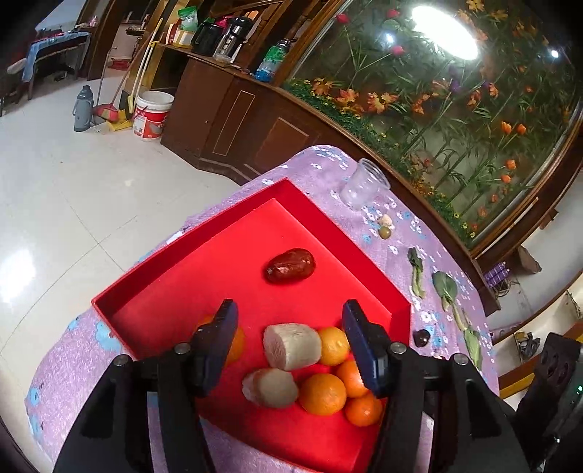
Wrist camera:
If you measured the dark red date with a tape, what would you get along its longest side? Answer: 1.9 inches
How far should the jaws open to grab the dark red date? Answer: 1.1 inches
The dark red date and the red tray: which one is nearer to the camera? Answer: The red tray
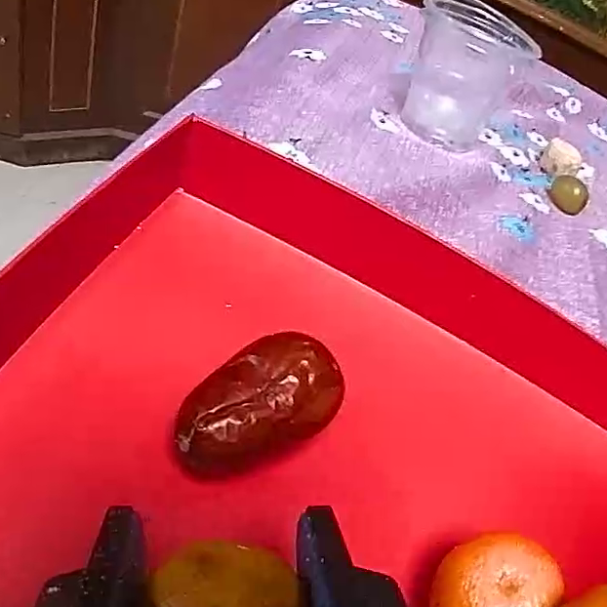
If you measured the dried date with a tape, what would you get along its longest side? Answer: 1.9 inches
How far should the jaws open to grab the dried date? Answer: 1.1 inches
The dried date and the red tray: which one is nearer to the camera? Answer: The dried date
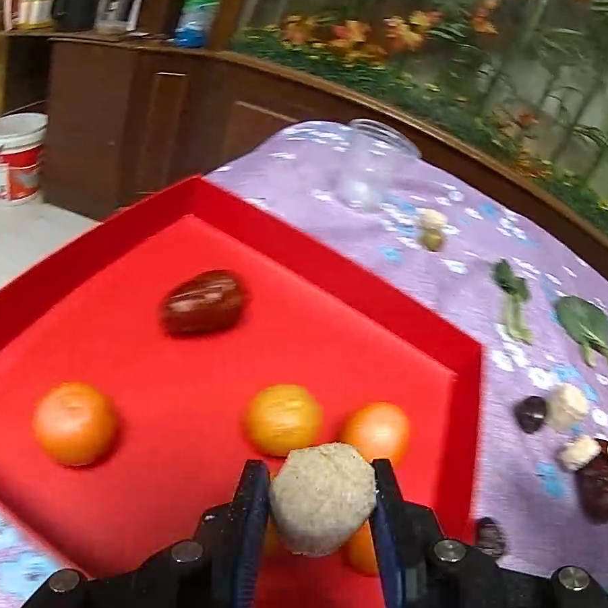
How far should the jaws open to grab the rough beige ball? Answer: 1.1 inches
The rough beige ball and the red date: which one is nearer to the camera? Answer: The rough beige ball
